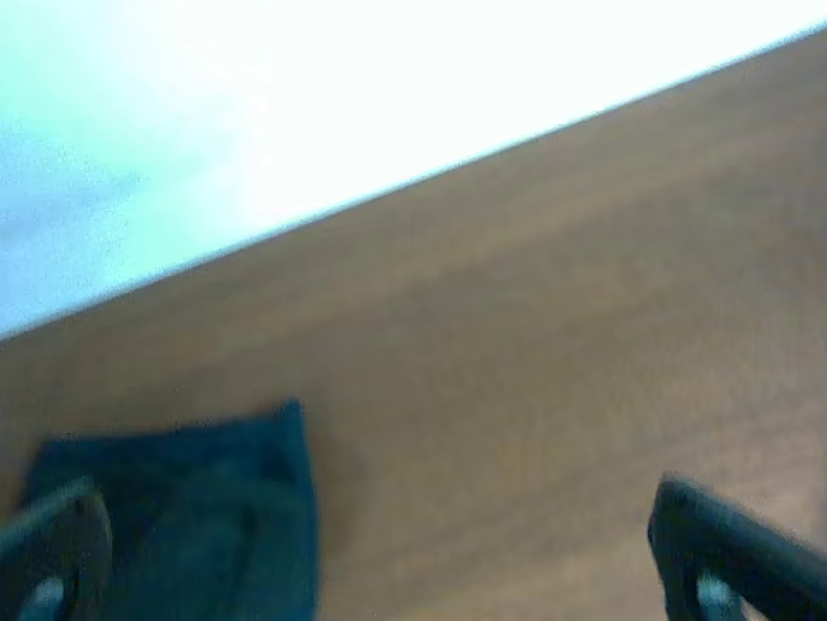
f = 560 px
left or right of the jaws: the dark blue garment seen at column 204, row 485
left
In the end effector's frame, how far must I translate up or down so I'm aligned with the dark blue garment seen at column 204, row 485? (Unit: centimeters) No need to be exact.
down 22 cm
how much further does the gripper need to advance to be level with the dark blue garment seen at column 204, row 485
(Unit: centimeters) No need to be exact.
24 cm
